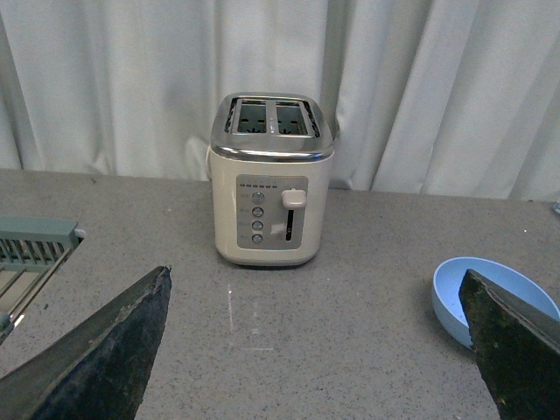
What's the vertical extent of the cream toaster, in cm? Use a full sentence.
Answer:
The cream toaster rises 19.0cm from the countertop.
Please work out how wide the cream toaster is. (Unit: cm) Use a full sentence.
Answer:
The span of the cream toaster from edge to edge is 14.3cm.
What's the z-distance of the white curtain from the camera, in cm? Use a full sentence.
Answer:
The depth at the white curtain is 61.1cm.
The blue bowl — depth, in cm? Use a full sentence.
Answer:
Seen from the camera, the blue bowl lies at a depth of 44.9cm.
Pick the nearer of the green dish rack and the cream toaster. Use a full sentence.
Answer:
Between the green dish rack and the cream toaster, the lens is nearest to the cream toaster.
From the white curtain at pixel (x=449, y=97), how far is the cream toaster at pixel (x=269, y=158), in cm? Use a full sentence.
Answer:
The direct distance between the white curtain at pixel (x=449, y=97) and the cream toaster at pixel (x=269, y=158) works out to 40.6cm.
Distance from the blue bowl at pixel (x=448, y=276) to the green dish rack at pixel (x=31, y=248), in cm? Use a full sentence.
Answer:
A string stretched from the green dish rack at pixel (x=31, y=248) to the blue bowl at pixel (x=448, y=276) would measure 63.2cm.
